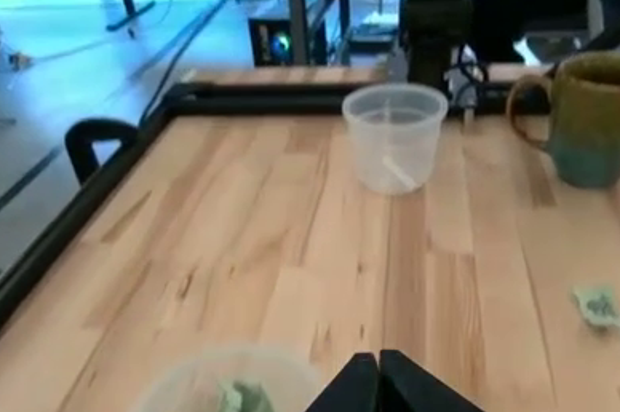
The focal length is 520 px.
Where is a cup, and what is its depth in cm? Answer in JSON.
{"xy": [595, 93], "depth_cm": 46.5}
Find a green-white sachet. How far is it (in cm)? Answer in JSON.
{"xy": [595, 297], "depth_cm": 42.1}
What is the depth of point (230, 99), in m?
0.75
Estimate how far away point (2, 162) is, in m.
2.62
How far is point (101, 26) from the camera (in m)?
4.38
